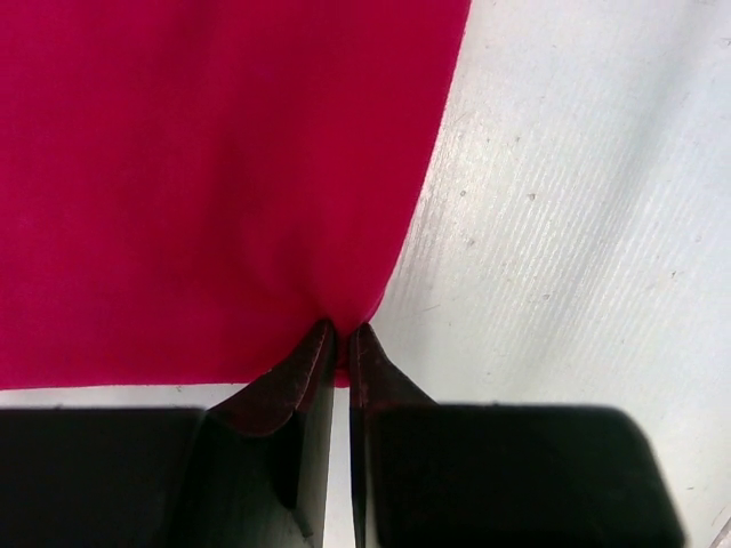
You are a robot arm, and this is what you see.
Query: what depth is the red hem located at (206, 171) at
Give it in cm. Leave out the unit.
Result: 12.7
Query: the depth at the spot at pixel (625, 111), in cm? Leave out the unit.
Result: 14.4
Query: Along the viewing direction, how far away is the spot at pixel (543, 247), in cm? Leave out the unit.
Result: 15.7
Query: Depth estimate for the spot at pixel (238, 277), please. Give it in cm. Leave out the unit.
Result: 13.8
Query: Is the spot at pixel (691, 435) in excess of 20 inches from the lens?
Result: no
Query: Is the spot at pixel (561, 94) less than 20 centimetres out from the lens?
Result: yes
